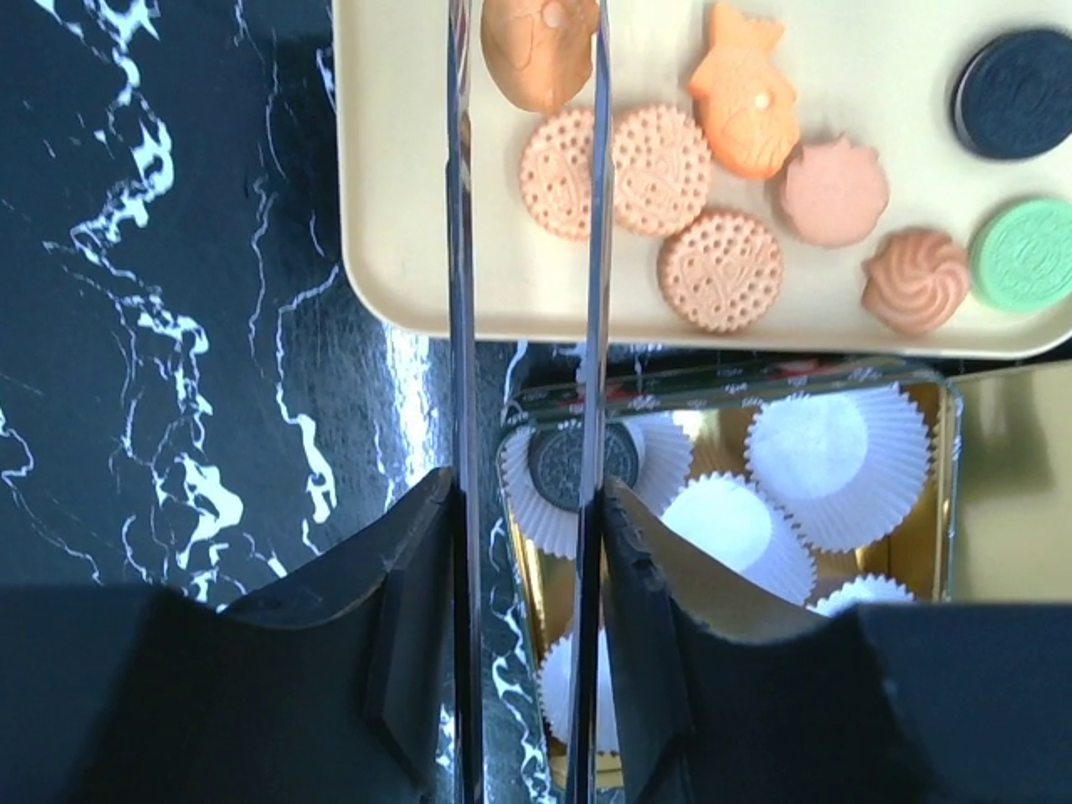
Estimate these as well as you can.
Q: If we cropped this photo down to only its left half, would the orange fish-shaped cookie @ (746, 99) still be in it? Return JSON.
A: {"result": "no"}
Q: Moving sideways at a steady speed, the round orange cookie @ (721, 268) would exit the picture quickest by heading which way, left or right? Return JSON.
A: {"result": "right"}
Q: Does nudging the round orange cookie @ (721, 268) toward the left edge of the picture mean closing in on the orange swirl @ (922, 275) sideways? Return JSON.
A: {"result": "no"}
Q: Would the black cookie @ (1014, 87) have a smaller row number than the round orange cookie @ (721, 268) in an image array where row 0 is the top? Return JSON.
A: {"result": "yes"}
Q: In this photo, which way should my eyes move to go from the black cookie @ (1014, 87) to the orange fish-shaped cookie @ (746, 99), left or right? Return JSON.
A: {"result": "left"}
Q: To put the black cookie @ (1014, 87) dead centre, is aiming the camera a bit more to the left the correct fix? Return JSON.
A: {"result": "no"}
